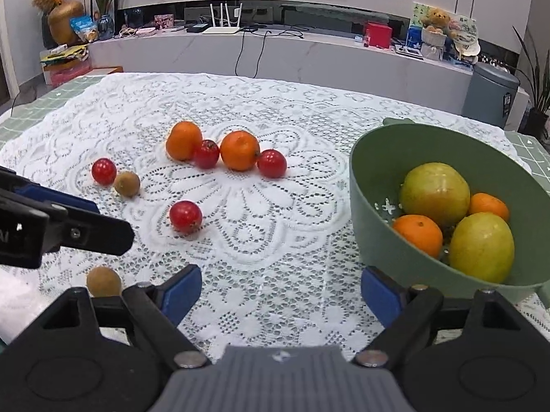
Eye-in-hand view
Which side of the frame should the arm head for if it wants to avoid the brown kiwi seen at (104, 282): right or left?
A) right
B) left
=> A
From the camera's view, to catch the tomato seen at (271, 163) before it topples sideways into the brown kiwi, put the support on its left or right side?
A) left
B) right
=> A
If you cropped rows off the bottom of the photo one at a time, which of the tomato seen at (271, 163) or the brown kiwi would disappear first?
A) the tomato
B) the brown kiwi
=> B
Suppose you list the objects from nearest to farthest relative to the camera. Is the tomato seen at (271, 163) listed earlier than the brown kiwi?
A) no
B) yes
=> A
